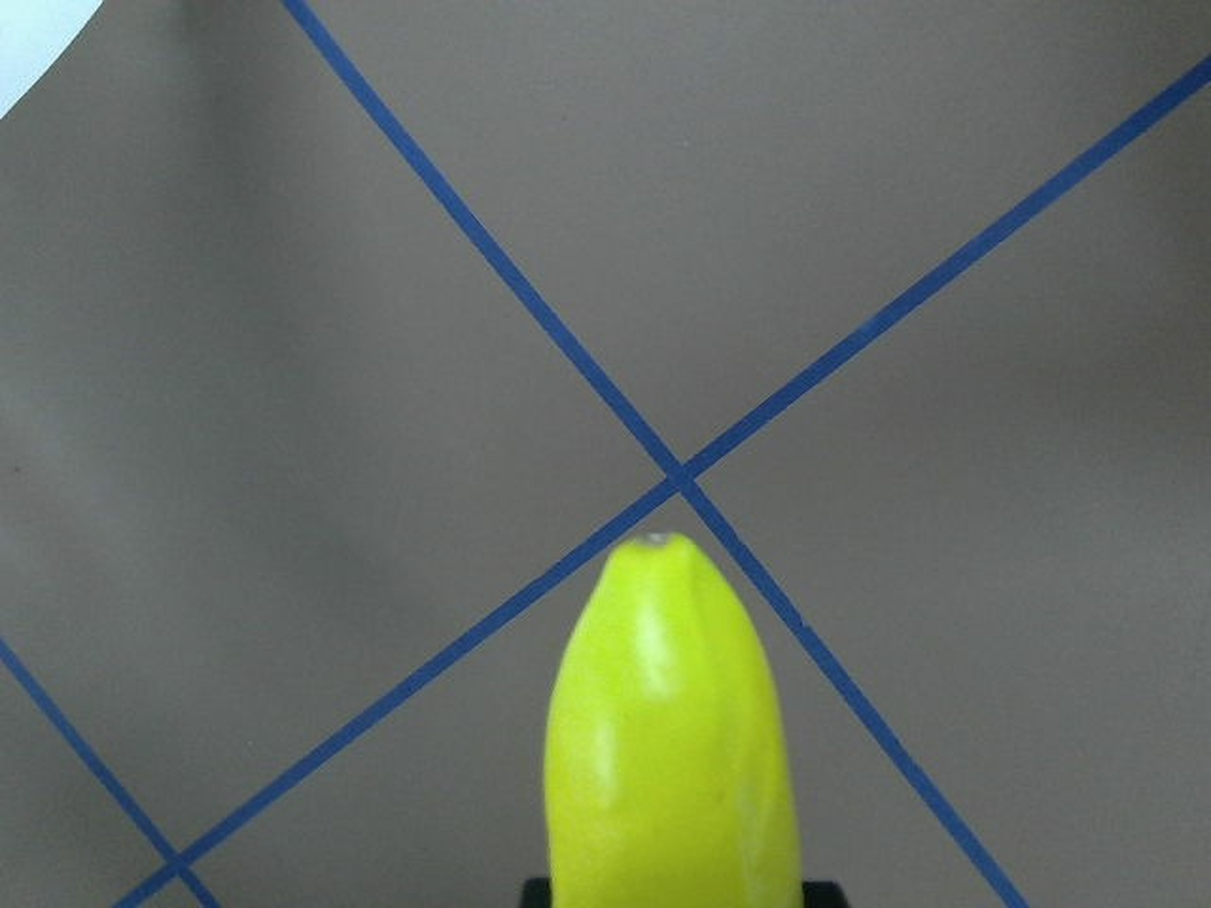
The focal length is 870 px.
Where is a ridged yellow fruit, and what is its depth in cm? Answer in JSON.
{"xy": [670, 803], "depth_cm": 12.7}
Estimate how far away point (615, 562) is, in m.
0.156
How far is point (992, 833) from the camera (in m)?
0.475
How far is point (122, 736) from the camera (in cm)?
53.8
